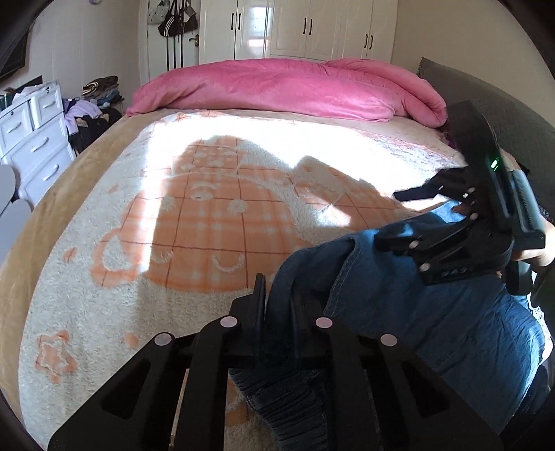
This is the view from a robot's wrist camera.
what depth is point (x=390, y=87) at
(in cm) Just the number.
81.1
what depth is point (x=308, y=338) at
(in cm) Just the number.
7.0
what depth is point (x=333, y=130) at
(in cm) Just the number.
49.7
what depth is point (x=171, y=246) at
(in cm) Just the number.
19.8
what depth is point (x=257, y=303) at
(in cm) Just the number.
8.9
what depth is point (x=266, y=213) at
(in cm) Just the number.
24.6
